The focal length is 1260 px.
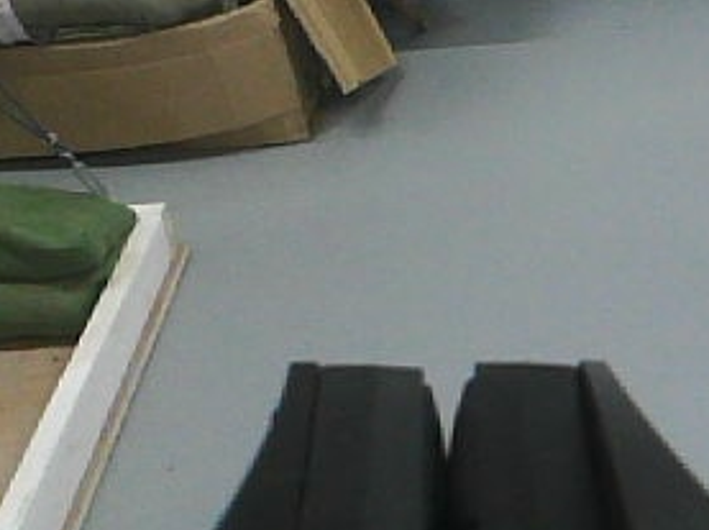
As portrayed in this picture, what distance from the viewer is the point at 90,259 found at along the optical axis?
162.5cm

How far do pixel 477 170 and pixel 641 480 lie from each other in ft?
5.969

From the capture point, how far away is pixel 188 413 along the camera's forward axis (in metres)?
1.560

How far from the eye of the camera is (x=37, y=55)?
1.975 metres

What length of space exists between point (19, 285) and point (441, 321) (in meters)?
0.534

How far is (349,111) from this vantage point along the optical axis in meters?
2.153

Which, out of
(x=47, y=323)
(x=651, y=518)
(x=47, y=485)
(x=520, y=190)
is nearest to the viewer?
(x=651, y=518)

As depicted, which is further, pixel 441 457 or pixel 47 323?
pixel 47 323

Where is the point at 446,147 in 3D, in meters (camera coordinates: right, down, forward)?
(0.145, -0.185, 1.992)

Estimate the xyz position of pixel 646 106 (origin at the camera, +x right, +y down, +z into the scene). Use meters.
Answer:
(0.469, -0.253, 2.005)

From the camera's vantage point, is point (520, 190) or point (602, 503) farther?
point (520, 190)

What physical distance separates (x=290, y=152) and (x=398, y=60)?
1.114 feet

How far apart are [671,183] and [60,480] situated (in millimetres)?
927

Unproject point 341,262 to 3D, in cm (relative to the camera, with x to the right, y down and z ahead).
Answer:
(-1.7, -0.4, 177.6)

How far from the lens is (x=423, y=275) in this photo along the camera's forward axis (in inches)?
67.51

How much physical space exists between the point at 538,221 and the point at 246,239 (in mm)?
424

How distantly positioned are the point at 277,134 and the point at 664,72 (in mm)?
653

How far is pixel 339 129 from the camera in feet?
6.910

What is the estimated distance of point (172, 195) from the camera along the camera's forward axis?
79.08 inches

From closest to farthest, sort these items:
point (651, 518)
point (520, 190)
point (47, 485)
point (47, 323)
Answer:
point (651, 518)
point (47, 485)
point (47, 323)
point (520, 190)

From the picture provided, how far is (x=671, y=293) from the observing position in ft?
5.235

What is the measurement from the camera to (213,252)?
6.062ft

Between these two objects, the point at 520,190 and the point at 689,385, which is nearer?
the point at 689,385
